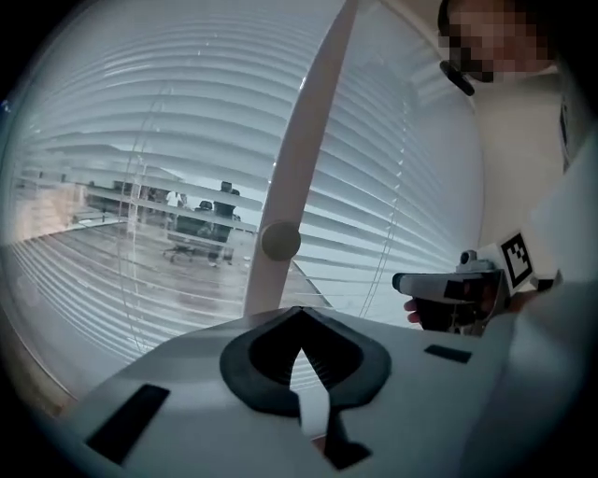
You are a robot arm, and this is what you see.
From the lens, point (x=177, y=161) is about 3.4 inches away.
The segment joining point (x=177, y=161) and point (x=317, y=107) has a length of 5.6 inches.
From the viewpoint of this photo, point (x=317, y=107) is 4.5 inches away.
